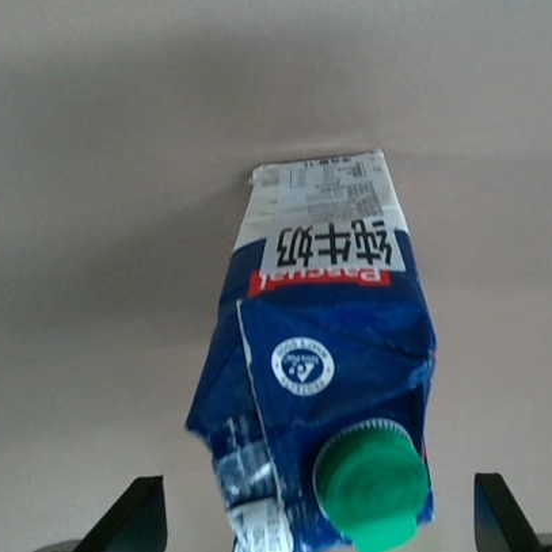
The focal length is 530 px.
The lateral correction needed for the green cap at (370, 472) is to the right.
